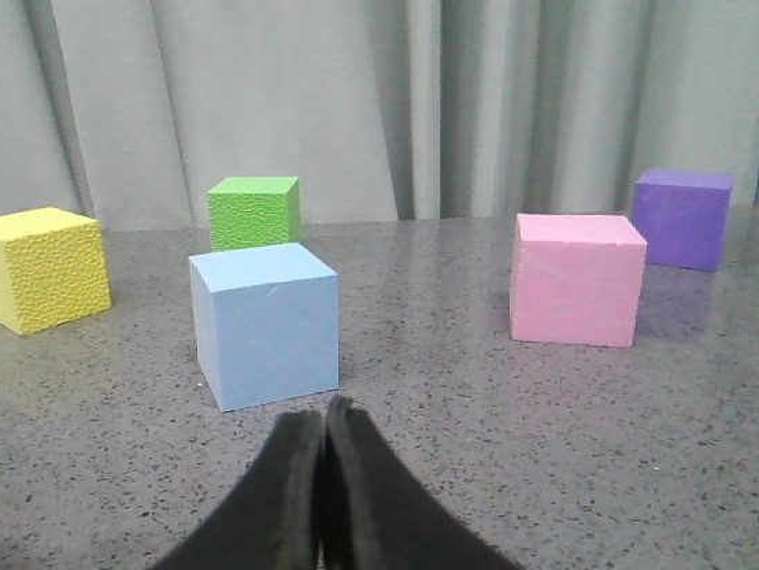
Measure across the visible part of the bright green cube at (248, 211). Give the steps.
Actual size ≈ 6.8 cm
Endpoints: (209, 214), (298, 209)
Size in pixels = √((298 - 209)² + (214 - 209)²) = 89 px
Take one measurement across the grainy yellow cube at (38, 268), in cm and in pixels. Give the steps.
Actual size ≈ 7.8 cm
Endpoints: (28, 212), (49, 326)
Size in pixels = √((49 - 28)² + (326 - 212)²) = 116 px
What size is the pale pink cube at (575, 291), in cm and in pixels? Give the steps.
Actual size ≈ 7.6 cm
Endpoints: (572, 342), (581, 215)
Size in pixels = √((581 - 572)² + (342 - 215)²) = 127 px
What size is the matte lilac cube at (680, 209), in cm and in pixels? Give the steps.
Actual size ≈ 6.9 cm
Endpoints: (673, 264), (685, 172)
Size in pixels = √((685 - 673)² + (264 - 172)²) = 93 px
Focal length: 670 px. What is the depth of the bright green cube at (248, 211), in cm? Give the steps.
Distance = focal length · actual size / size in pixels = 670 · 6.8 / 89 = 51.2 cm
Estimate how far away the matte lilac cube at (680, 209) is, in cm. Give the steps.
Distance = focal length · actual size / size in pixels = 670 · 6.9 / 93 = 49.7 cm
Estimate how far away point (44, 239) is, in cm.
40.1
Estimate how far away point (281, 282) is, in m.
0.30
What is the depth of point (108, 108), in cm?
59.1
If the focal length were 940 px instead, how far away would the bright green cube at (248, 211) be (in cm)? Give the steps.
Distance = focal length · actual size / size in pixels = 940 · 6.8 / 89 = 71.8 cm
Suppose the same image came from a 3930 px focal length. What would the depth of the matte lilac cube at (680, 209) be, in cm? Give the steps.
Distance = focal length · actual size / size in pixels = 3930 · 6.9 / 93 = 291.6 cm
